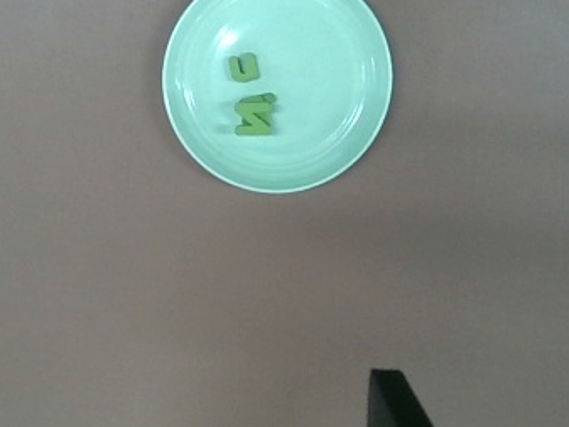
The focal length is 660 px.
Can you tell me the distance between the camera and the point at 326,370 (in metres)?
0.669

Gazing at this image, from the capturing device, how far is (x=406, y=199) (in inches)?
24.76

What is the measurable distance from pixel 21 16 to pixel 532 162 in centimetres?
48.9

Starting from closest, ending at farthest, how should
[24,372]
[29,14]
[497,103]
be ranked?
[29,14] < [497,103] < [24,372]

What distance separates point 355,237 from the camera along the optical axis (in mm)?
635

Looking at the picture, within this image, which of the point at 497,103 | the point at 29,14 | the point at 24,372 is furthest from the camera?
the point at 24,372

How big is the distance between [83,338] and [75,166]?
0.175 m

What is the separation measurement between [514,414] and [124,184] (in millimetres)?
448

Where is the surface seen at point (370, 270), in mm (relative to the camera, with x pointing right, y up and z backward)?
(81, -54, -645)

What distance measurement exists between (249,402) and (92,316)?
0.589 ft

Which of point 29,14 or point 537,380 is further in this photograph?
point 537,380

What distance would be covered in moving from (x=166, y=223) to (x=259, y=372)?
6.96 inches

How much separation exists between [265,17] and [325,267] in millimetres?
242

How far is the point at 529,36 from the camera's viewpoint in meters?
0.597

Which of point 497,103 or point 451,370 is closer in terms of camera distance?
point 497,103

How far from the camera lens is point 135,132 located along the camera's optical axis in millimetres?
596

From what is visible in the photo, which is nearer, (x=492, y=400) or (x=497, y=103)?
(x=497, y=103)

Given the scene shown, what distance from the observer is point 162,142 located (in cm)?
60.0

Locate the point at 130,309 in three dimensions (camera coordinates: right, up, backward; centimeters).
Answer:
(-15.2, -9.4, -64.1)

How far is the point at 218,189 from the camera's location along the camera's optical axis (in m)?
0.615

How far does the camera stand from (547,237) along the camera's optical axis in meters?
0.647

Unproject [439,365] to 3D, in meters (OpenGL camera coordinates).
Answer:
(0.150, -0.148, -0.675)

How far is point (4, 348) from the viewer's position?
0.644m
